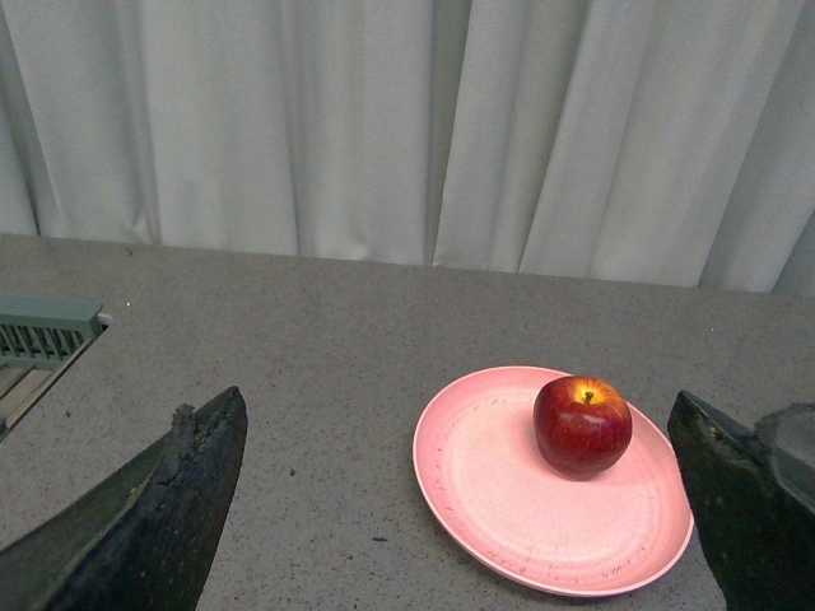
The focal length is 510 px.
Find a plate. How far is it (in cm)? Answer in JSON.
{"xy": [604, 535], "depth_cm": 38.7}
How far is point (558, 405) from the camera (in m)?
0.411
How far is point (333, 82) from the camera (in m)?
0.616
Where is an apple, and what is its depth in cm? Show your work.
Pixel: (581, 416)
Edge pixels: (583, 376), (583, 477)
Apparent size = 477 - 376 = 101 px
Actual size ≈ 8.3 cm
Depth = focal length · actual size / apparent size = 510 · 8.3 / 101 = 41.9 cm
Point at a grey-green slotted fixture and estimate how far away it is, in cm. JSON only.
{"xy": [46, 331], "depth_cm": 58.9}
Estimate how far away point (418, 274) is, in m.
0.719
